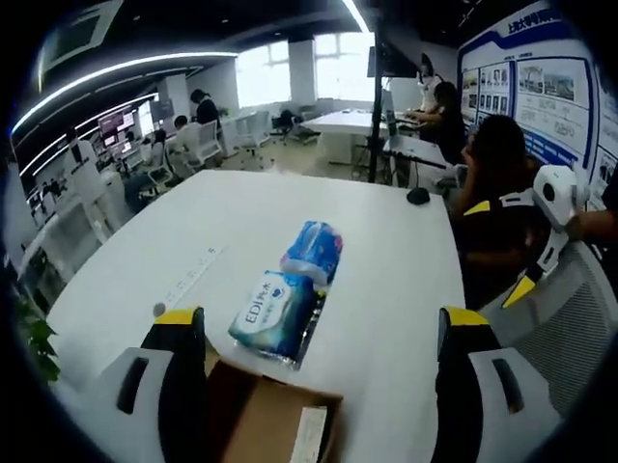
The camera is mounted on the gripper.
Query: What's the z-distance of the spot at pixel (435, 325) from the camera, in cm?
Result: 29.0
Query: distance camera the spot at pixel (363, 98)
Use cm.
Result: 396.4
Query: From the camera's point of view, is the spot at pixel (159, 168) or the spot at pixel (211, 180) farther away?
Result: spot at pixel (159, 168)
